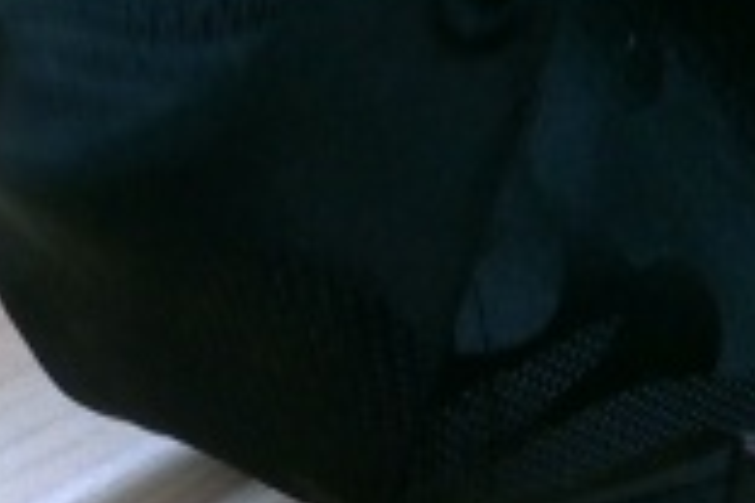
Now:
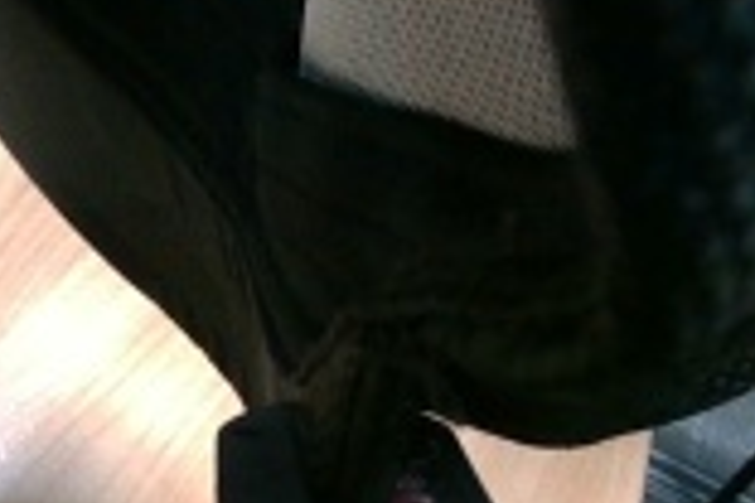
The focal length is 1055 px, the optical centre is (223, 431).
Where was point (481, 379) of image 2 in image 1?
on the gripper
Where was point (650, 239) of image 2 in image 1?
on the gripper
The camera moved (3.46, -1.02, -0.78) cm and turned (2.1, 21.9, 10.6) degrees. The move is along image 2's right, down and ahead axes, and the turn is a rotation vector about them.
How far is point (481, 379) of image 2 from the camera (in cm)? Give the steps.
Match in image 1: it moves with the camera, so can't triangulate
Depth by eye: about 8.4 cm
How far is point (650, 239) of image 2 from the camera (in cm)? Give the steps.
Match in image 1: it moves with the camera, so can't triangulate
Depth by eye: about 6.4 cm
